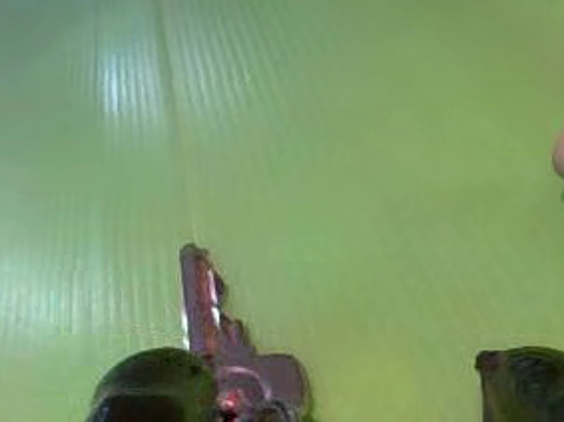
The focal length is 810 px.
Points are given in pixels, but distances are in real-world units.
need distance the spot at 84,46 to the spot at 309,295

Taking depth into account, the spot at 84,46 and the spot at 309,295 are 18.5 cm apart.

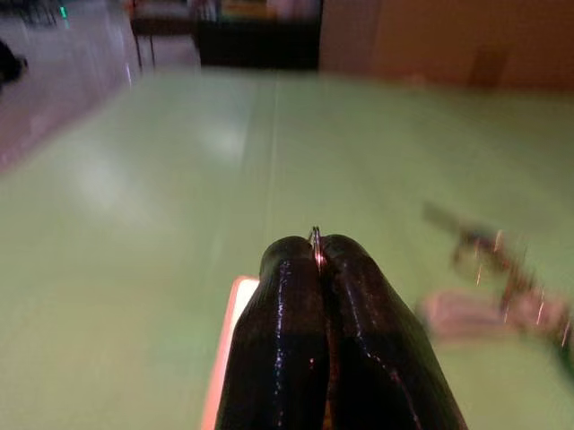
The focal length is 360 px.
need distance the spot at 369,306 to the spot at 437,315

Taking depth into account, the spot at 369,306 and the spot at 437,315 are 10.7 cm apart.

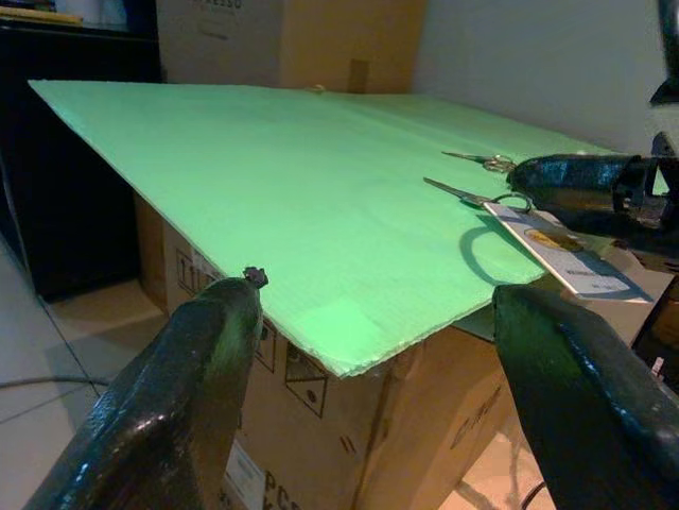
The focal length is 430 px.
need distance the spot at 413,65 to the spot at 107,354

Taking depth into account, the spot at 413,65 and the spot at 107,354 are 81.8 cm apart.

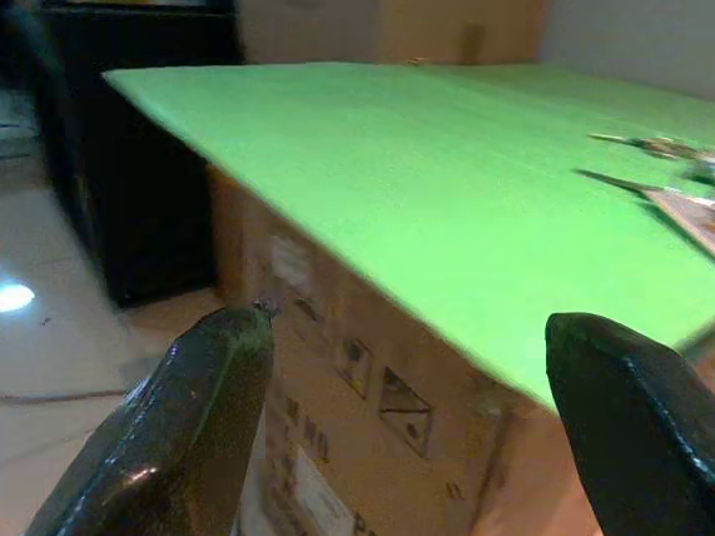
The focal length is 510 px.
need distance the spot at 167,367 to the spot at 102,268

Taking depth into account, the spot at 167,367 and the spot at 102,268 are 96.8 cm apart.

